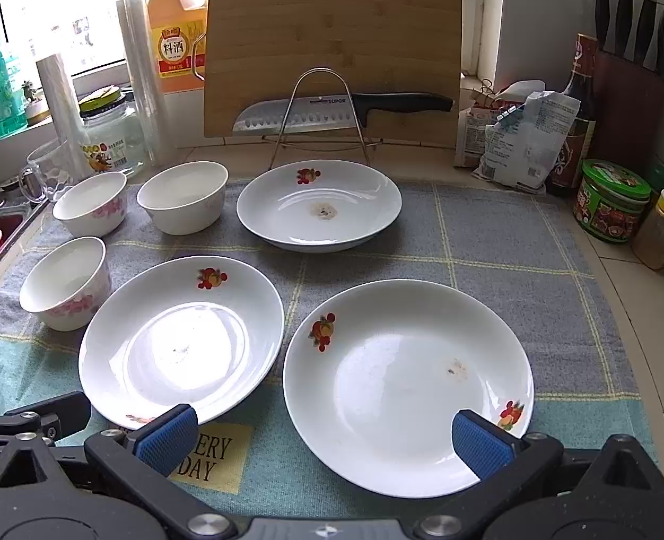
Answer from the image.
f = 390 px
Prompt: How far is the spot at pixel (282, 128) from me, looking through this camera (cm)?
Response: About 51.4 centimetres.

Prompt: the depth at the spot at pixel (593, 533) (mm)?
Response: About 41 millimetres.

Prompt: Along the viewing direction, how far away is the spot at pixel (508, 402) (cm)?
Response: About 25.4 centimetres.

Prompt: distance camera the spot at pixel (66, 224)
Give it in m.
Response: About 0.408 metres.

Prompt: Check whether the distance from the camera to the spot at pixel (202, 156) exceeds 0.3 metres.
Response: Yes.

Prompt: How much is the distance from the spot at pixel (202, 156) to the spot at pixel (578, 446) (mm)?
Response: About 641 millimetres.

